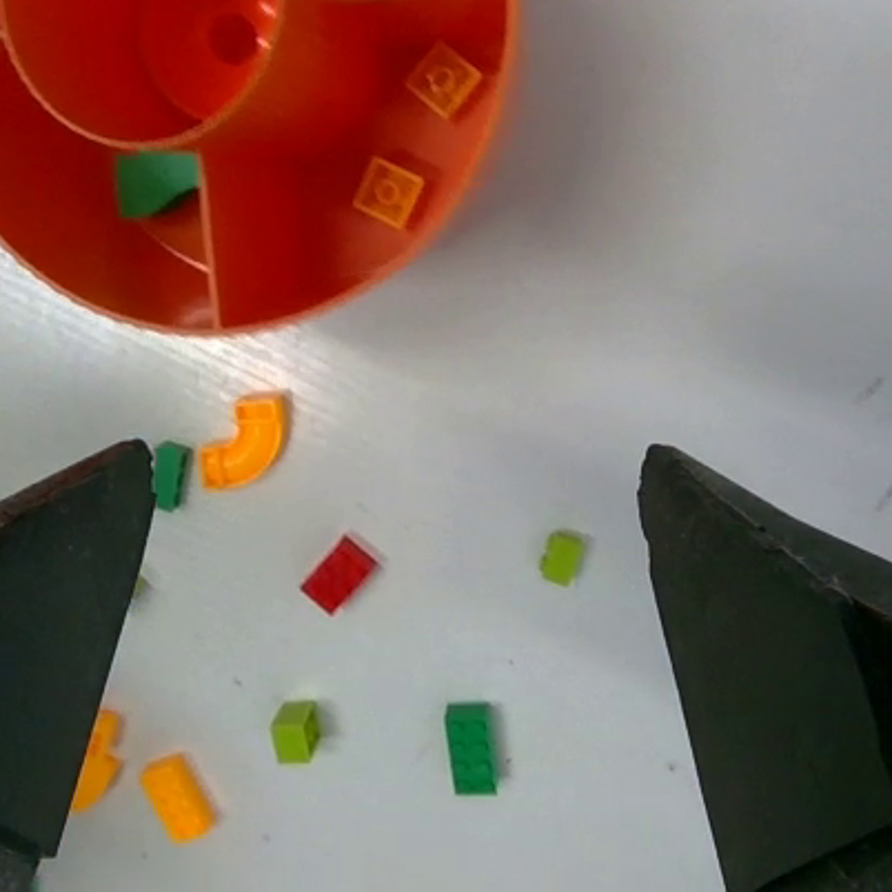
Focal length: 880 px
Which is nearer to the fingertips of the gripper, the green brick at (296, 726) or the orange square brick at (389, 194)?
the orange square brick
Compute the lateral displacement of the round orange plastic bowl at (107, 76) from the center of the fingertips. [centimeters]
left by 7.1cm
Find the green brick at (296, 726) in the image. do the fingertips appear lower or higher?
higher
